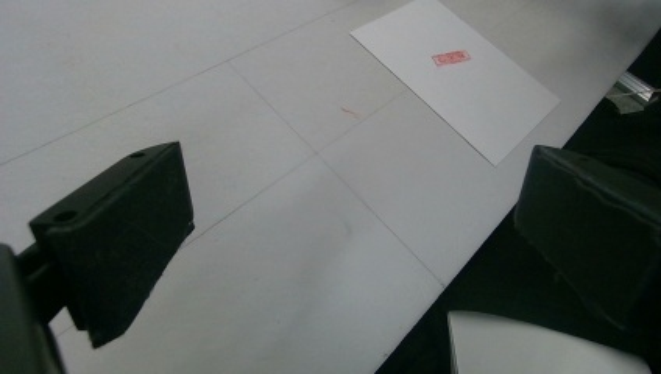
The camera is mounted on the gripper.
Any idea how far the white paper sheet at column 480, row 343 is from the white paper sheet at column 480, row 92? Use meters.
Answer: 0.182 metres.
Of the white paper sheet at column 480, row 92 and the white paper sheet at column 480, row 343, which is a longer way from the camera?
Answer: The white paper sheet at column 480, row 92.
